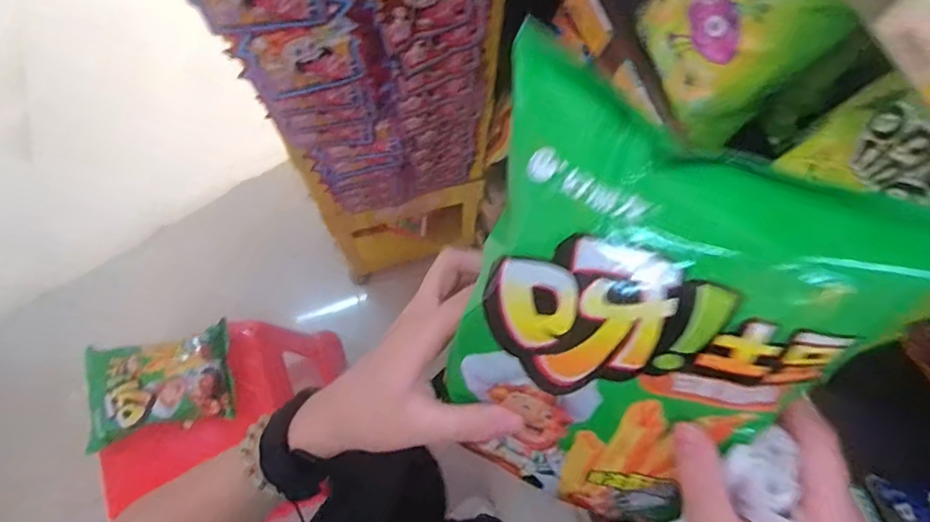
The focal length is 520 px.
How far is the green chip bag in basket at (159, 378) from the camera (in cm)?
81.5
